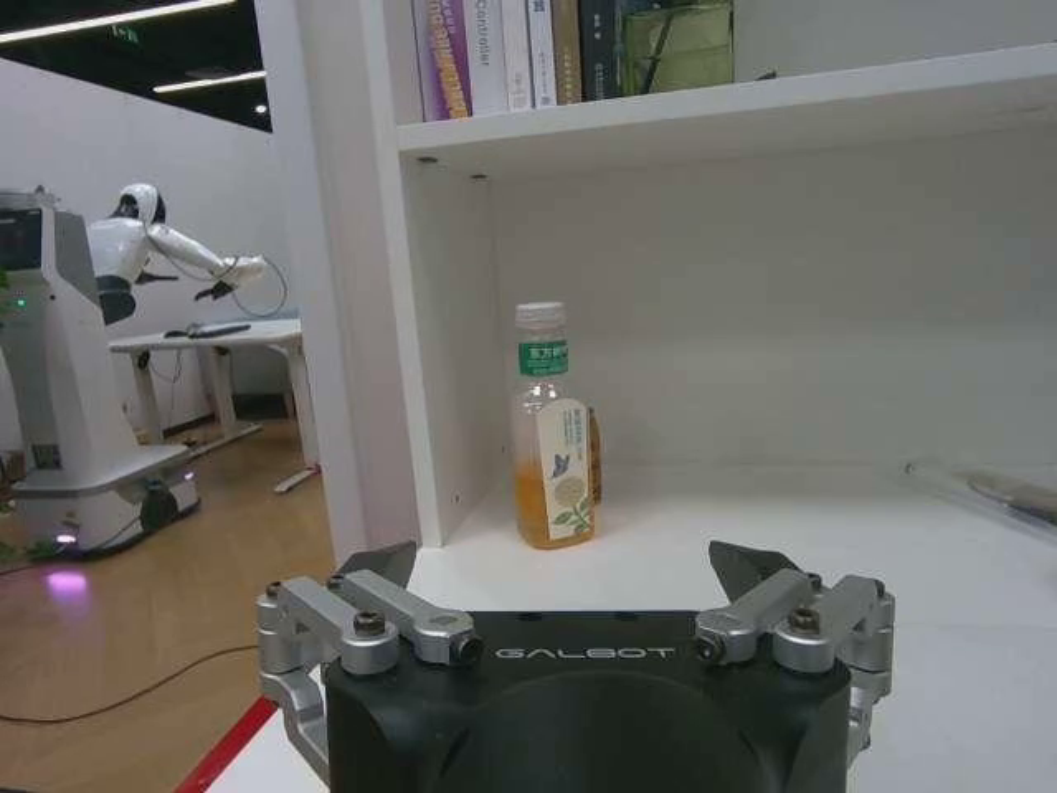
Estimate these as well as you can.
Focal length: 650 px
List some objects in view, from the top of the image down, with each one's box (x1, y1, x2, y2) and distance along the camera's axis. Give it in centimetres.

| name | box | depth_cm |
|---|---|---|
| book | [464, 0, 509, 116] | 51.2 |
| book | [502, 0, 533, 111] | 51.2 |
| book | [413, 0, 472, 121] | 53.3 |
| book | [527, 0, 557, 107] | 49.9 |
| book | [552, 0, 583, 106] | 50.3 |
| book | [580, 0, 619, 101] | 49.5 |
| green glass container | [623, 0, 733, 96] | 53.9 |
| white robot | [0, 185, 266, 555] | 236.9 |
| orange juice bottle | [512, 302, 595, 548] | 52.5 |
| white table | [109, 319, 319, 492] | 304.7 |
| white table | [210, 469, 1057, 793] | 32.4 |

